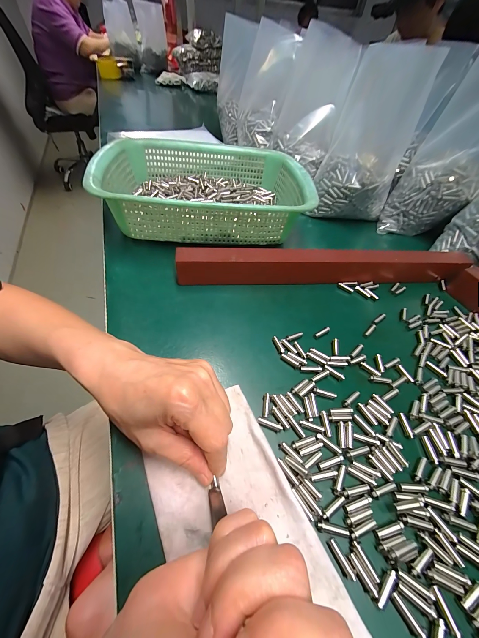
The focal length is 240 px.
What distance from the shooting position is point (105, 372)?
0.557 ft

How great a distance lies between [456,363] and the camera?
259 mm

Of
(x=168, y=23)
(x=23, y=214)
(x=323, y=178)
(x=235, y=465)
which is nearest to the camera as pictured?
(x=235, y=465)

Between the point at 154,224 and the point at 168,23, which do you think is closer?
the point at 154,224

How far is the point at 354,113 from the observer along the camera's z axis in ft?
1.277

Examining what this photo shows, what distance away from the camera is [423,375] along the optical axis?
0.245m

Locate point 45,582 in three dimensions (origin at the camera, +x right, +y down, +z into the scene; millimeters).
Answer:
(-197, 268, 244)

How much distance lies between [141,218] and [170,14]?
63.55 inches

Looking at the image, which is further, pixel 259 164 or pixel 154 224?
pixel 259 164

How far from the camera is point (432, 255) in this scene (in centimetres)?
33.3

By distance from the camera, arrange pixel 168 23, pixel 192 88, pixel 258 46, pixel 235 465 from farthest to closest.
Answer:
pixel 168 23, pixel 192 88, pixel 258 46, pixel 235 465

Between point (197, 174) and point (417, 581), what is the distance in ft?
1.819

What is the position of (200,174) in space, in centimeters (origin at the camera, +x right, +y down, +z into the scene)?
(-7.0, -26.0, 43.1)

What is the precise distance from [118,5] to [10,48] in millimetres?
861

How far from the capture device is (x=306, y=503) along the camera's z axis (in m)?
0.168

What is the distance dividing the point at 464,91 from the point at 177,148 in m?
0.430

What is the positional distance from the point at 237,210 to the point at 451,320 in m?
0.298

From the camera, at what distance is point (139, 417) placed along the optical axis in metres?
0.152

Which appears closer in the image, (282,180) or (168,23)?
(282,180)

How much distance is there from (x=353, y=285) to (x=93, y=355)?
312mm

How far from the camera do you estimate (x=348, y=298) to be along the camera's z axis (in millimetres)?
320

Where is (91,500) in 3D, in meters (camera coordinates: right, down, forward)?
(-0.196, 0.240, 0.317)

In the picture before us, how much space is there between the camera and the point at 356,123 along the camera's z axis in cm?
39.8
